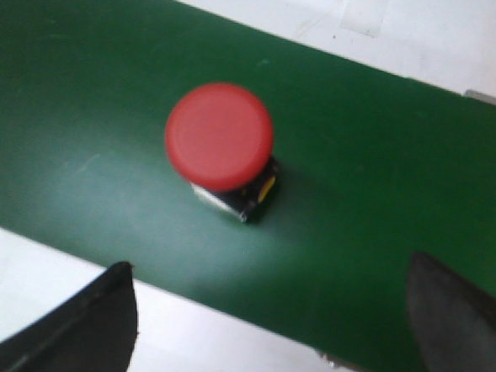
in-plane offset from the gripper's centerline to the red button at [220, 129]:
2 centimeters left / 4 centimeters up.
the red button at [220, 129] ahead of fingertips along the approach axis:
4 centimeters.
